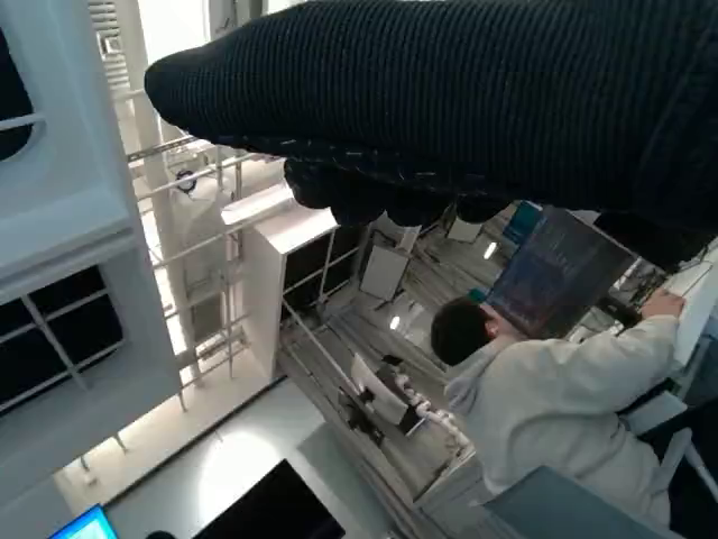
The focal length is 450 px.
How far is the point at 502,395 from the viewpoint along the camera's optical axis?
0.993 metres

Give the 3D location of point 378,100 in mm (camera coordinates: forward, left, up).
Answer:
(64, -3, 24)

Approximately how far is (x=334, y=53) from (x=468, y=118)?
22mm

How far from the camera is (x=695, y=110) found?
0.048 m

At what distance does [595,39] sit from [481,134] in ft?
0.053

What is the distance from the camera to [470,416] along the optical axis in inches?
41.95

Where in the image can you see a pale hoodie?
[560, 393]

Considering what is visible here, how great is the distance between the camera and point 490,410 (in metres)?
1.015

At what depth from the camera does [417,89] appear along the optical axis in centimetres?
6.2

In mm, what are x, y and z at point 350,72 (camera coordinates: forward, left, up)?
(65, 1, 28)

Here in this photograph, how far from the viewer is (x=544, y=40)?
0.054 meters

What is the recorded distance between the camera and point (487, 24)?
5.7cm

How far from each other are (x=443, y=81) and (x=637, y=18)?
0.022 m

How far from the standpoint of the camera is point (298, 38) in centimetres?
6.8
